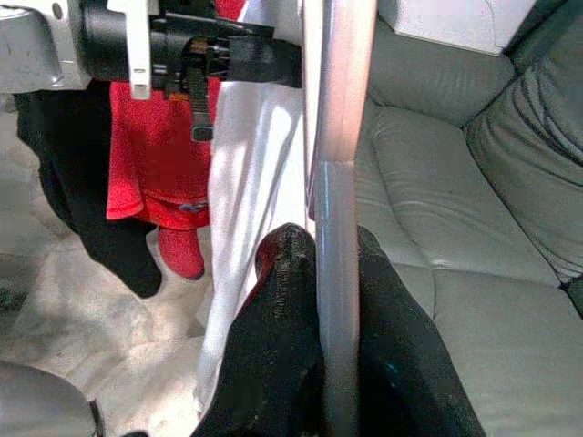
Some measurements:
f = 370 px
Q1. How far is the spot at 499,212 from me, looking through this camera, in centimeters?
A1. The spot at 499,212 has a depth from the camera of 77.2 centimeters.

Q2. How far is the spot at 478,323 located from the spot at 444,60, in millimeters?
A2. A string stretched from the spot at 478,323 to the spot at 444,60 would measure 666 millimeters.

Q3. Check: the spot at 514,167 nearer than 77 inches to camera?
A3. yes

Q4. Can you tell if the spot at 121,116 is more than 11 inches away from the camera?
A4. yes

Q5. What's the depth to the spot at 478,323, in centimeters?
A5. The spot at 478,323 lies at roughly 55.7 centimeters from the camera.

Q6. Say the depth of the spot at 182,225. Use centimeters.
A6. Along the camera's viewing axis, the spot at 182,225 is 59.5 centimeters out.

